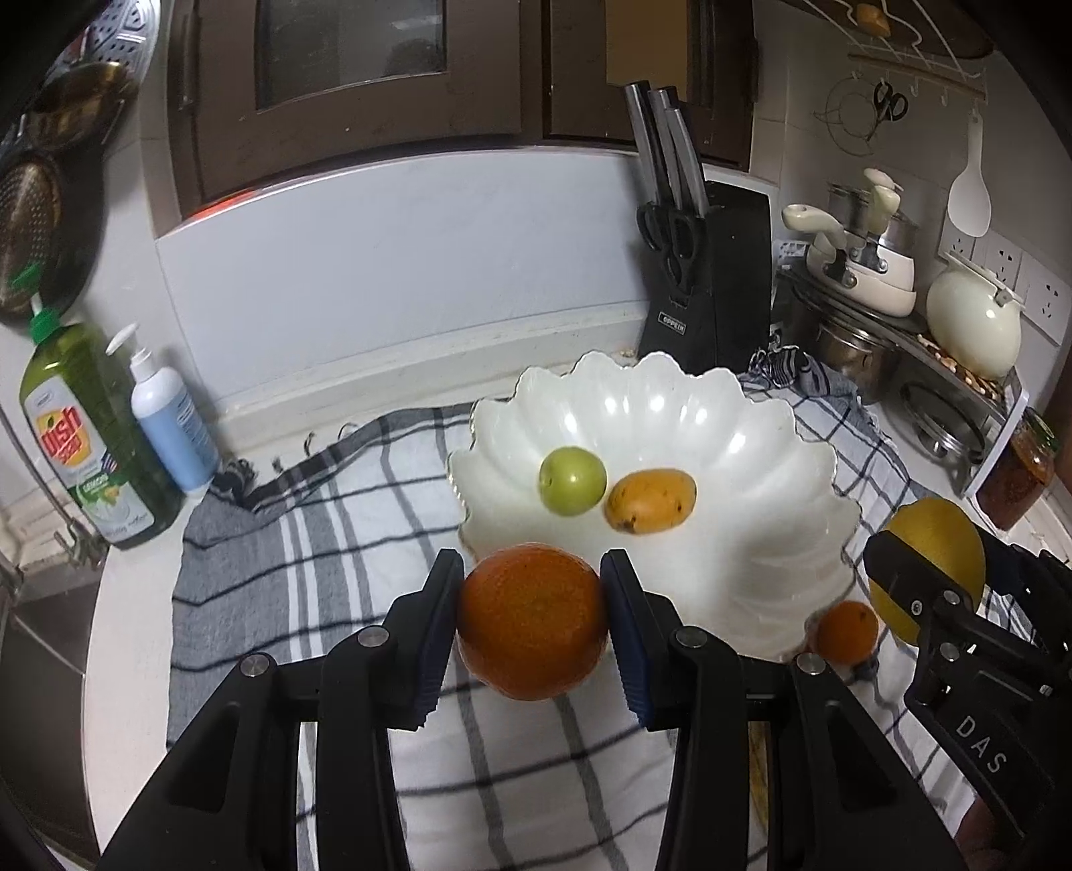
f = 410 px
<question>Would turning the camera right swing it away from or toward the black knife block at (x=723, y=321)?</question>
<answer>Toward.</answer>
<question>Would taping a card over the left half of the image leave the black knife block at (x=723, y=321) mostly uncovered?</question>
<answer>Yes.</answer>
